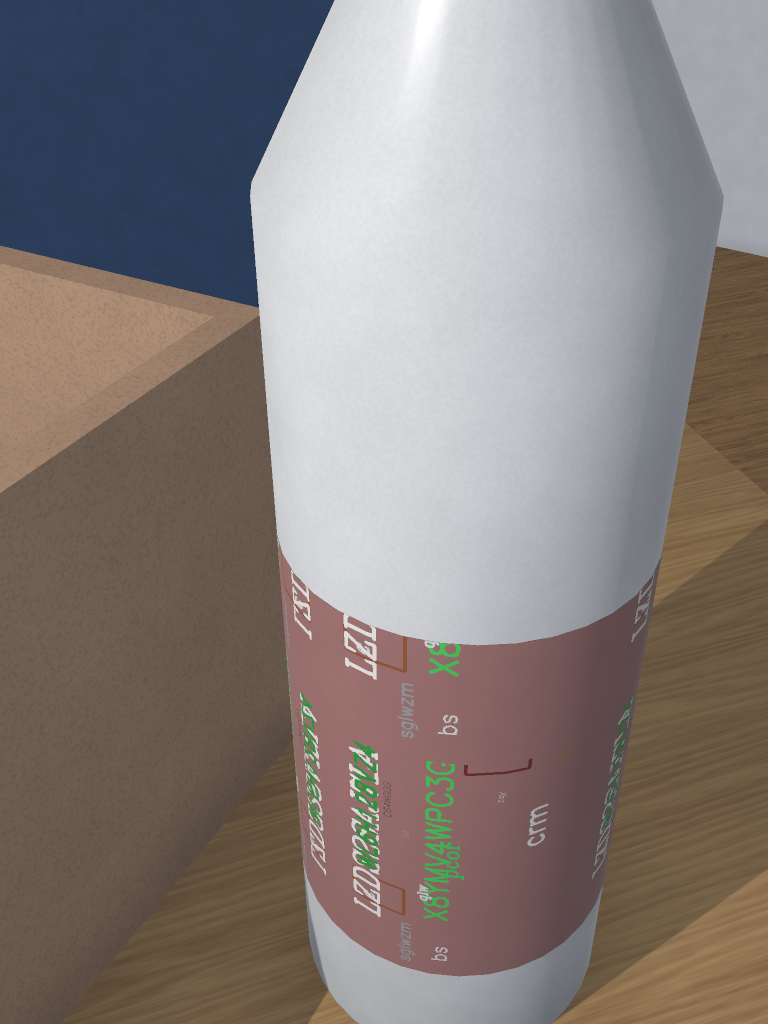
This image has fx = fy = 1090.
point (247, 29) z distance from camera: 2.102m
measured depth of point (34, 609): 0.254m
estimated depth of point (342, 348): 0.188m
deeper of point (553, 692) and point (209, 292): point (209, 292)
